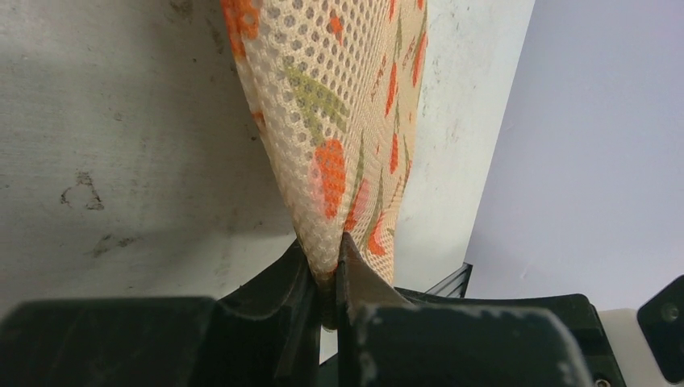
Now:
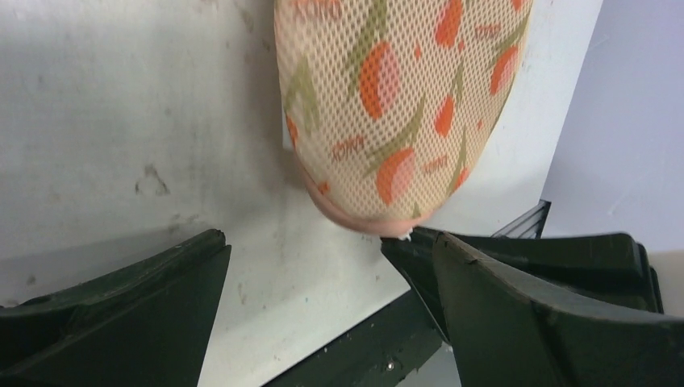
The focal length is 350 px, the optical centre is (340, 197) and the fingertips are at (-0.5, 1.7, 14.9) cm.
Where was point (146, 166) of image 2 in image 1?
[80, 173]
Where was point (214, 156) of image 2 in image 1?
[163, 174]
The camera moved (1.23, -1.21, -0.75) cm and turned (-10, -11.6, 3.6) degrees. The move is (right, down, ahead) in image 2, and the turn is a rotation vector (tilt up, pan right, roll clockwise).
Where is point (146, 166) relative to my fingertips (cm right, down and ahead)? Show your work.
In image 1: (80, 173)
Lens distortion: small
Corrected for the turn = (80, 173) rotated by (10, 11.6, -3.6) degrees = (170, 130)
Disparity in y = 130 - 166 = -36 px
Pixels from centre = 130 - 197 = -67 px
Depth = (focal length * move down - pixels from centre * move ahead) / disparity = (350 * (-1.21) - (-67) * (-0.75)) / (-36) = (-423.5 - 50.25) / (-36) = -473.75 / (-36) = 13.2 cm
Right of the camera = (x - centre x) * depth / focal length = (146 - 340) * 13.2 / 350 = -7.3 cm
Down from the camera = (y - centre y) * depth / focal length = (166 - 197) * 13.2 / 350 = -1.2 cm
From the fingertips = (right, down, depth) - fingertips = (-7.3, -1.2, 13.2) - (-0.5, 1.7, 14.9) = (-6.8, -2.9, -1.7) cm
Between the fingers? no
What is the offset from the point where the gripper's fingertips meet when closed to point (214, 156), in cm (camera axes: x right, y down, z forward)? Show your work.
In image 1: (163, 174)
Lens distortion: small
Corrected for the turn = (163, 174) rotated by (10, 11.6, -3.6) degrees = (239, 124)
Disparity in y = 124 - 156 = -32 px
Pixels from centre = 124 - 197 = -73 px
Depth = (focal length * move down - pixels from centre * move ahead) / disparity = (350 * (-1.21) - (-73) * (-0.75)) / (-32) = (-423.5 - 54.75) / (-32) = -478.25 / (-32) = 14.9 cm
Right of the camera = (x - centre x) * depth / focal length = (214 - 340) * 14.9 / 350 = -5.4 cm
Down from the camera = (y - centre y) * depth / focal length = (156 - 197) * 14.9 / 350 = -1.7 cm
From the fingertips = (right, down, depth) - fingertips = (-5.4, -1.7, 14.9) - (-0.5, 1.7, 14.9) = (-4.9, -3.4, 0.0) cm
Between the fingers? no
